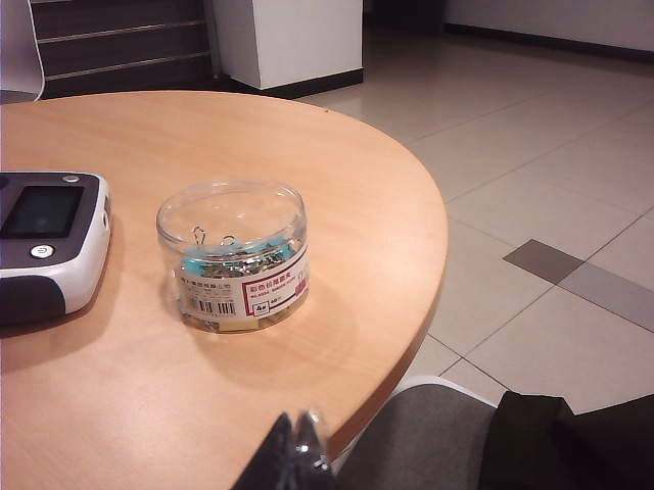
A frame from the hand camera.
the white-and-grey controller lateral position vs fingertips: left 18.7 centimeters
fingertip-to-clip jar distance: 19.3 centimeters
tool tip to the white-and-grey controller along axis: 20.0 centimeters
